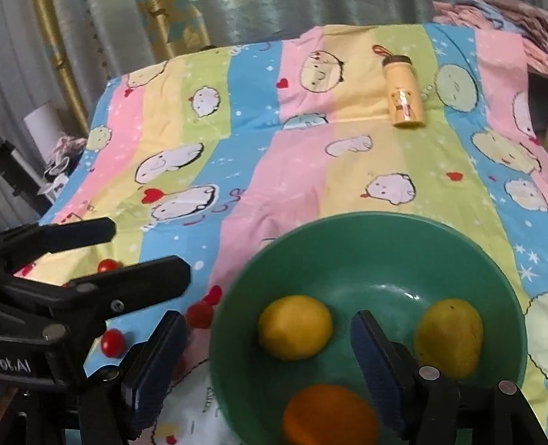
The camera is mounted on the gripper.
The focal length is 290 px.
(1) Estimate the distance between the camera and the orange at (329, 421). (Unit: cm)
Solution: 13.1
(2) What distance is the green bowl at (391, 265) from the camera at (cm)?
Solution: 24.2
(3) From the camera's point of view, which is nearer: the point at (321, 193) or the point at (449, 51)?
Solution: point at (321, 193)
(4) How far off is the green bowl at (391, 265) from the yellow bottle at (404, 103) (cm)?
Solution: 37.0
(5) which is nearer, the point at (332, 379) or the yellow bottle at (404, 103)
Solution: point at (332, 379)
